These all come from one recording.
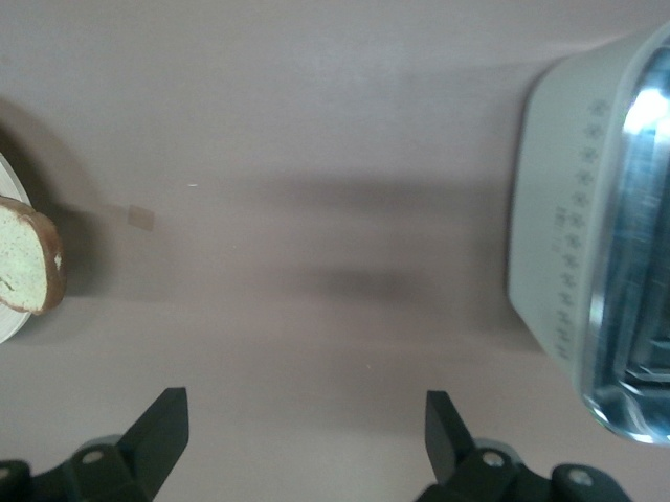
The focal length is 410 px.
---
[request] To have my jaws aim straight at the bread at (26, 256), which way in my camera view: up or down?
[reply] Up.
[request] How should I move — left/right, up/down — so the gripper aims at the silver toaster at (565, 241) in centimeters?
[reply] Right by 16.4cm; up by 5.5cm.
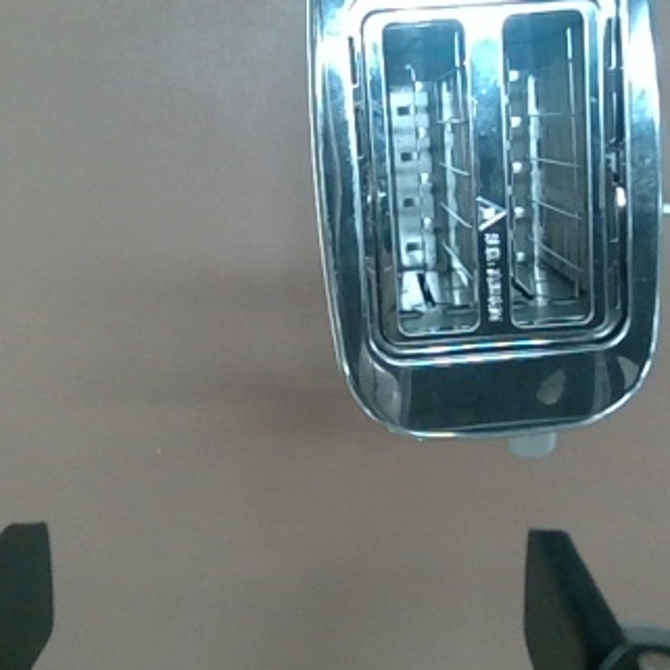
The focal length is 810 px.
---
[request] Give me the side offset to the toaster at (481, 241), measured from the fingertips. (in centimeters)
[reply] Right by 7.2cm.
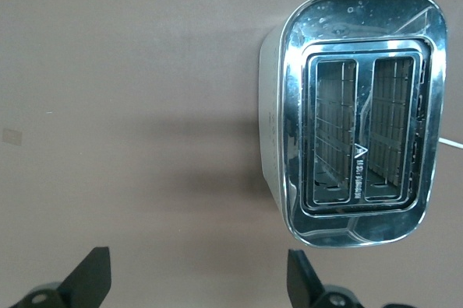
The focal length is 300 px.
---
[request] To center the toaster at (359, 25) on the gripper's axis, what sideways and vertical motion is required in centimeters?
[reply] Right by 13.3cm; up by 15.4cm.
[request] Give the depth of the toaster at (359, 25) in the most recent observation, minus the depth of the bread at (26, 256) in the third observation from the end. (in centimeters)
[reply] -13.1cm.
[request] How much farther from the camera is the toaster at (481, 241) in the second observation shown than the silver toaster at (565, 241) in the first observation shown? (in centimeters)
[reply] 9.6cm.
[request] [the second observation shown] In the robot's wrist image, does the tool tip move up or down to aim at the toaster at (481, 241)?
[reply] Up.
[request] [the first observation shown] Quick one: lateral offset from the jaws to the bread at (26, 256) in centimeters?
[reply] Left by 29.1cm.
